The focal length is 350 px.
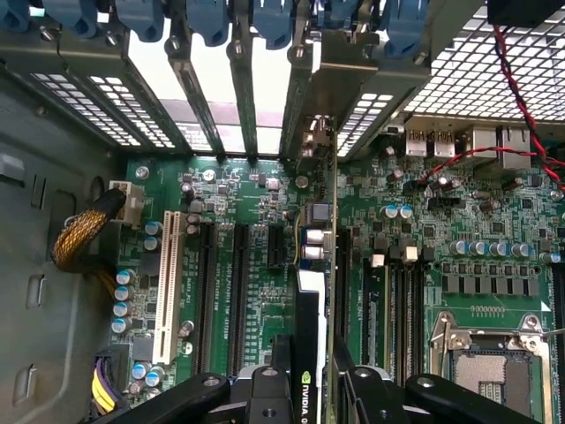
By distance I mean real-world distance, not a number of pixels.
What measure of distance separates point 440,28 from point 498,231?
0.157 m

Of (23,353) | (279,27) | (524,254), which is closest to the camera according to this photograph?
(279,27)

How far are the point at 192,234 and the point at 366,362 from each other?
0.130m

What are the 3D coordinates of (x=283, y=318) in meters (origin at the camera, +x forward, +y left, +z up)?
(0.211, -0.001, -0.062)

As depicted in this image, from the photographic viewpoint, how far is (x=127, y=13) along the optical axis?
0.331 ft

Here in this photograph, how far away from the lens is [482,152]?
0.666 feet

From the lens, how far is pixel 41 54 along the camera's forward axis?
0.111 meters

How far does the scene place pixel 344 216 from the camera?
22.0cm

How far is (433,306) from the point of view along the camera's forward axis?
0.706 ft

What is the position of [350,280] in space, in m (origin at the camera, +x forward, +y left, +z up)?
(0.215, -0.042, -0.040)

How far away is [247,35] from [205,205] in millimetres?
123

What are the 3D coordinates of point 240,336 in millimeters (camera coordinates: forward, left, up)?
(207, 25, -72)

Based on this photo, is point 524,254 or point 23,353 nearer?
point 23,353

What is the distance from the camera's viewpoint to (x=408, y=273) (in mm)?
214

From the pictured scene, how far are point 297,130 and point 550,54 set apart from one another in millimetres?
105

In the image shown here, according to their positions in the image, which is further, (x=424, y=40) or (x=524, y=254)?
(x=524, y=254)

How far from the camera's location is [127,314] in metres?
0.204

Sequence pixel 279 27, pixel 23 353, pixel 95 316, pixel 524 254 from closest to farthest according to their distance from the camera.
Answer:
pixel 279 27
pixel 23 353
pixel 95 316
pixel 524 254

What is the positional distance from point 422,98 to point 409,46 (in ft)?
0.240

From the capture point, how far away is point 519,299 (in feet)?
0.717

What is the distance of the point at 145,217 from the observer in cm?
21.3

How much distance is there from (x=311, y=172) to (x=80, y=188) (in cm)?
13.1
